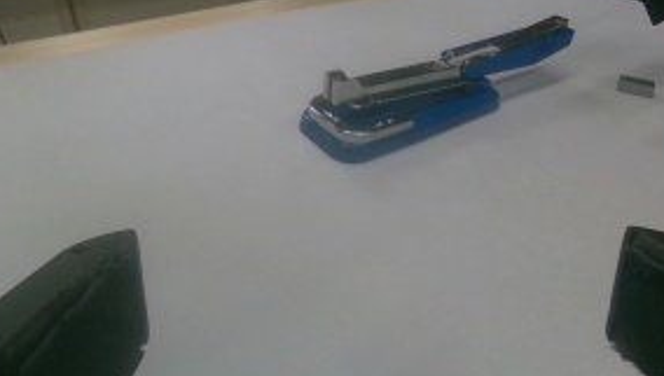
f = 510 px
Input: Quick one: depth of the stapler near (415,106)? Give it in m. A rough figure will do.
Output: 0.31
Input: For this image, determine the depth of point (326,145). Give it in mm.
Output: 292
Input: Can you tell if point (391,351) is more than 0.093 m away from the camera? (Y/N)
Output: Y
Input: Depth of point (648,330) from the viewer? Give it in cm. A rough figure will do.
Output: 8
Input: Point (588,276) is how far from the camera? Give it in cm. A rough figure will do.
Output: 23
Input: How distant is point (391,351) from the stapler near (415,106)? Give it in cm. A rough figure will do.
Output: 17
